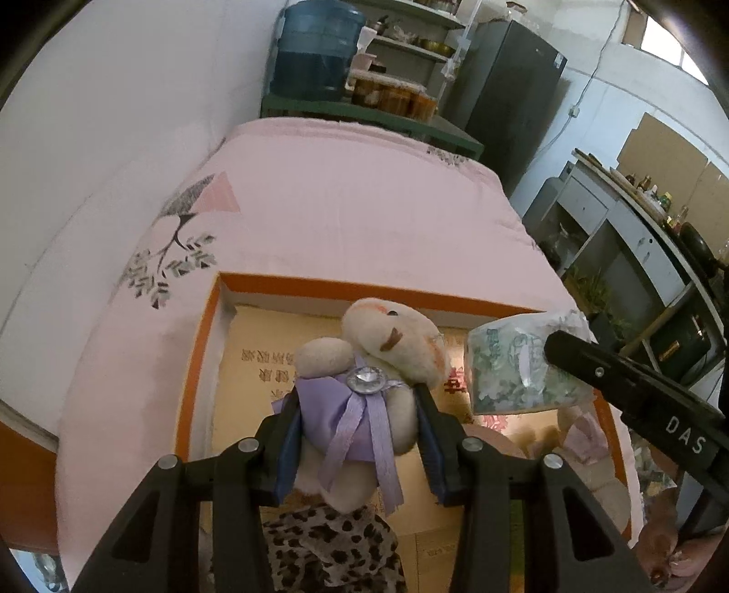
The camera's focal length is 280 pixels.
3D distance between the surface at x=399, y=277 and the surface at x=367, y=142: 0.329 metres
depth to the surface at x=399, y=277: 0.232 metres
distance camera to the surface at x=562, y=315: 0.131 metres
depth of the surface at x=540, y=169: 1.684 metres
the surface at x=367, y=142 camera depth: 0.418 metres
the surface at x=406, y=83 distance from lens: 0.706 metres
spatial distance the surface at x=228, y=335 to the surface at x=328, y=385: 0.089 metres
